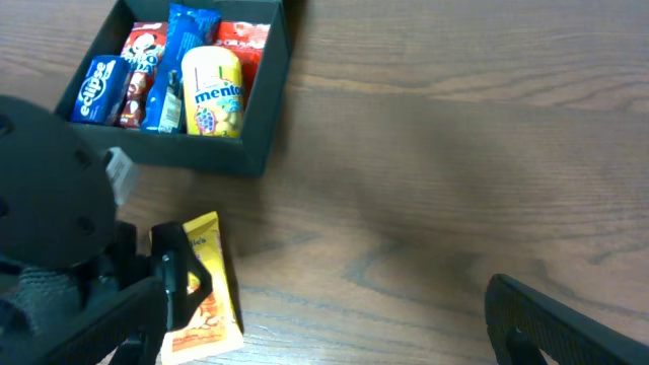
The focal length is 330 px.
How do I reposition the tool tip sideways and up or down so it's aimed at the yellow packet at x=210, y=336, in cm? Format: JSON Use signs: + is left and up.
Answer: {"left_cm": 9.6, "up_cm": -16.7}
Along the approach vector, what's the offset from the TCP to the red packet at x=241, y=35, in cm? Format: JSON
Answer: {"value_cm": 34.7}
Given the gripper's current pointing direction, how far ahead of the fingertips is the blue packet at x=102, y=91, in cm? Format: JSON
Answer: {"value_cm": 26.2}
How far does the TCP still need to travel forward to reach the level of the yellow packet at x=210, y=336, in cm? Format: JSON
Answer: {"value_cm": 12.8}
